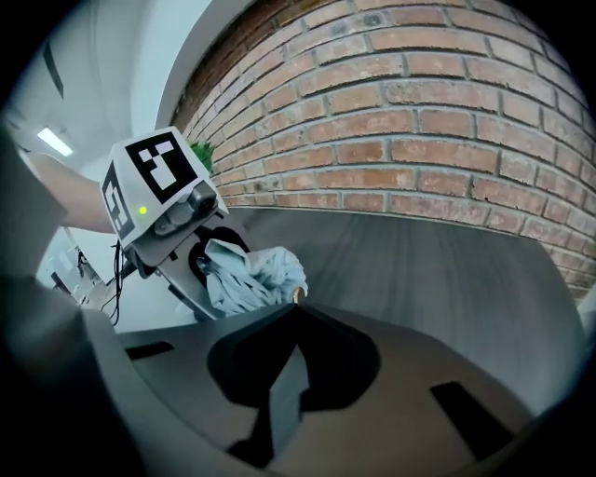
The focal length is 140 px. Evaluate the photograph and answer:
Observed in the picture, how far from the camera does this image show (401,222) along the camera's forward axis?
0.279m

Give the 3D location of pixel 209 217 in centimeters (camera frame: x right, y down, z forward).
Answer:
(-10.4, -2.1, 15.1)

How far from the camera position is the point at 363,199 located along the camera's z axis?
332 millimetres

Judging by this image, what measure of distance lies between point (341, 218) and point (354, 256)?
141mm

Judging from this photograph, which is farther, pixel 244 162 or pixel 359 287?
pixel 244 162

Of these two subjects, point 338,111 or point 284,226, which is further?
point 284,226

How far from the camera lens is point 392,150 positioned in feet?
0.765

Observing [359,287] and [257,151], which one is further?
[257,151]

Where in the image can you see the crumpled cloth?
(253, 275)

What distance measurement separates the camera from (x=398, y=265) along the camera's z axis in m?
0.195

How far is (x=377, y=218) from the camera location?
0.315 meters

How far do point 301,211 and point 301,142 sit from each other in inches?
8.00

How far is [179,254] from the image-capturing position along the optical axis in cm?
10.7

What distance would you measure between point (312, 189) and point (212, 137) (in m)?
0.541

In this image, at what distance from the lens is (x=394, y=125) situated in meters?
0.202

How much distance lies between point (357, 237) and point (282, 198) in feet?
0.991

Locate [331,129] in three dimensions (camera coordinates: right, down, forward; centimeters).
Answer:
(7.9, -24.3, 27.6)

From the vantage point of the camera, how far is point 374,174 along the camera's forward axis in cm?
28.3
